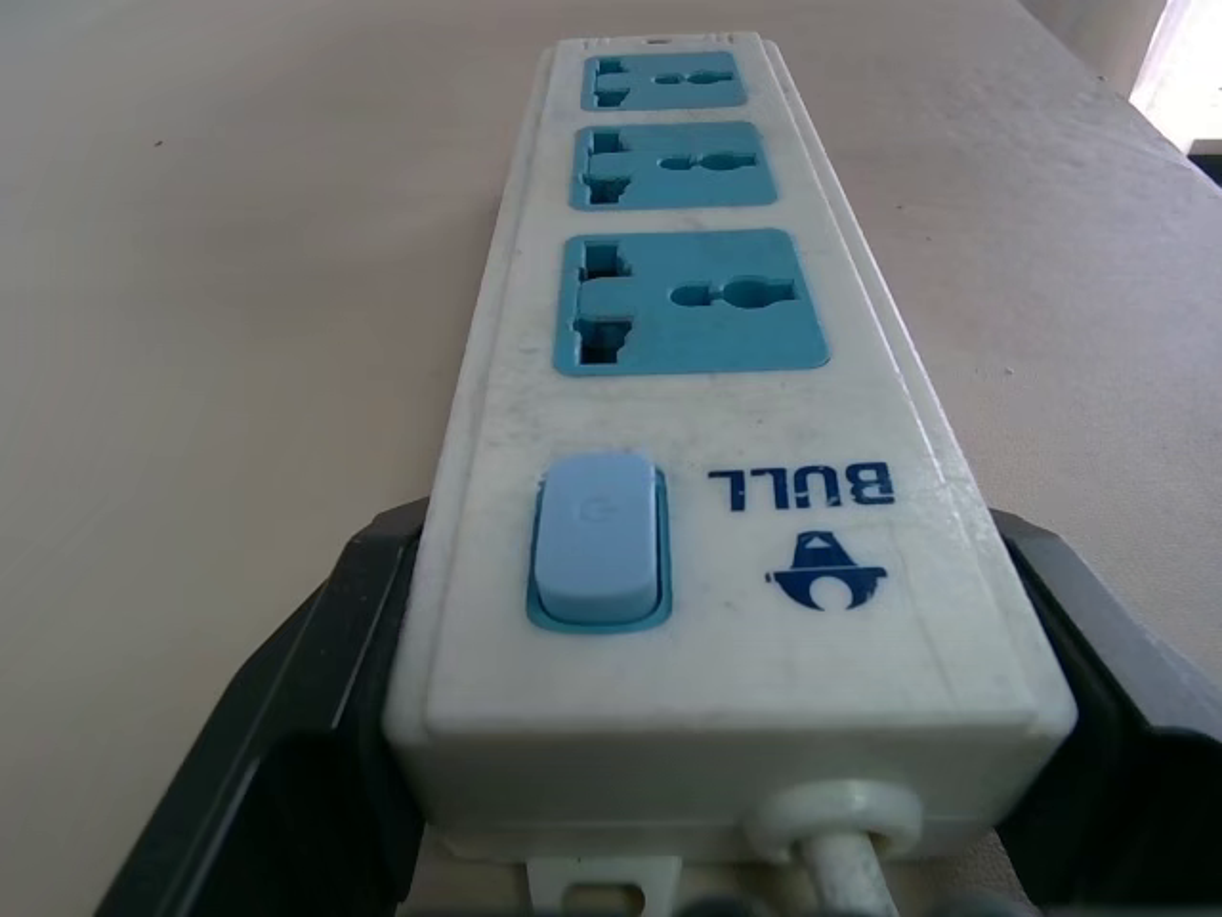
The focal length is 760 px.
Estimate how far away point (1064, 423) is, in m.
0.131
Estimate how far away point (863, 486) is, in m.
0.074
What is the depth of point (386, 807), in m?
0.063
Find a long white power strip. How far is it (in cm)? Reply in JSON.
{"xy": [722, 621], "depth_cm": 6.5}
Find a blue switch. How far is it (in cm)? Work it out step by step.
Position in the image: (600, 574)
Edges: (535, 542), (663, 542)
Span in pixels = 663 - 535 = 128 px
Real span: about 1.2 cm
Depth = focal length * real span / span in pixels = 760 * 1.2 / 128 = 7.1 cm
